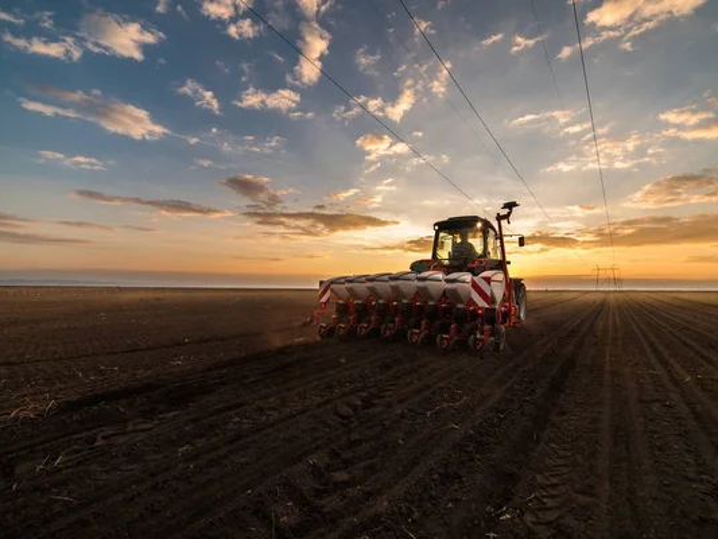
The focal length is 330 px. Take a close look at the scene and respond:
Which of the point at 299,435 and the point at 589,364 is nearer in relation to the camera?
the point at 299,435

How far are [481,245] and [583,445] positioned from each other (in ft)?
28.9

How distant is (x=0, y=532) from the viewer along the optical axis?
2.41 meters

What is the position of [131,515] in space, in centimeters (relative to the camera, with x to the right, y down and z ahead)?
(-185, 200, 262)

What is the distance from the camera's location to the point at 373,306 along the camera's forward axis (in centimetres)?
1025

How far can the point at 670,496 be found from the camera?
3004mm

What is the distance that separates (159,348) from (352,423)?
25.3ft

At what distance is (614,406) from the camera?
17.4 feet

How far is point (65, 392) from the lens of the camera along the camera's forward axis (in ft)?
18.5

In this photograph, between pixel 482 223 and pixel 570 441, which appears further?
pixel 482 223

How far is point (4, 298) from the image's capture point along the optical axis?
29146mm

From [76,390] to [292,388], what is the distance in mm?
3943

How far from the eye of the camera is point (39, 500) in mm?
2792

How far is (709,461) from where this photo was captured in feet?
12.0

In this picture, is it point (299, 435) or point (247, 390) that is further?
point (247, 390)

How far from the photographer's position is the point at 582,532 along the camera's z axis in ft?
8.35

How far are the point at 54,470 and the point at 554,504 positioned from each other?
15.7 ft

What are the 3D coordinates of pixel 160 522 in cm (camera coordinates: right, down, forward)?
(-156, 199, 254)

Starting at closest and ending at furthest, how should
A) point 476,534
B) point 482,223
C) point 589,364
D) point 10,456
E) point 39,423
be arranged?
point 476,534 < point 10,456 < point 39,423 < point 589,364 < point 482,223

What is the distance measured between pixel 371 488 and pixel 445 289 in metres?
6.54

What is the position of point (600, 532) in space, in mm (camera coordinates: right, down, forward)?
(1813, 1993, 2543)

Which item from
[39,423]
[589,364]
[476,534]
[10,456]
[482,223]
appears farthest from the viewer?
[482,223]

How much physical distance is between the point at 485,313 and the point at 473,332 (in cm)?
70
